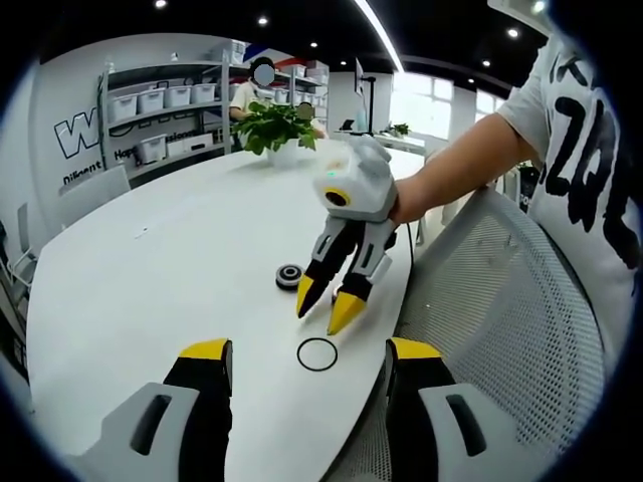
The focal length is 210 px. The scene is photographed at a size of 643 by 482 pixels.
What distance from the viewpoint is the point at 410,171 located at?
0.982 metres

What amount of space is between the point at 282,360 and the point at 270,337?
3.4cm

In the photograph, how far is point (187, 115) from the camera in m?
2.086

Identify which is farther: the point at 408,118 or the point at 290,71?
the point at 408,118

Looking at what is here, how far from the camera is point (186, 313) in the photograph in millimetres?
242

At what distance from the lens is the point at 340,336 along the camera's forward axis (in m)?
0.236

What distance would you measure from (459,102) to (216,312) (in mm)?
5908

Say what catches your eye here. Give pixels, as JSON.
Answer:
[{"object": "ring", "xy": [317, 369]}, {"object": "grey mesh chair", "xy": [482, 331]}]

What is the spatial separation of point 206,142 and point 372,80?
2048mm

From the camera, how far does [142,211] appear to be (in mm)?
516

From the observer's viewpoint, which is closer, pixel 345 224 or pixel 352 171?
pixel 352 171

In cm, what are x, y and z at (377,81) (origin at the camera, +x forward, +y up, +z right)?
(409.9, 415.6, 152.1)

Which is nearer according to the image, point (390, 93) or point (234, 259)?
point (234, 259)

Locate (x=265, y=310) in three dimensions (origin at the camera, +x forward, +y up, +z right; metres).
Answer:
(0.263, -0.086, -0.068)

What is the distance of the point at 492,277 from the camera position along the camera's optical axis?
0.178 meters

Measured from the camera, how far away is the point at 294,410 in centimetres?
16.0

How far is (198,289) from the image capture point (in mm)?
283

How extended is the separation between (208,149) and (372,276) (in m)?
2.566
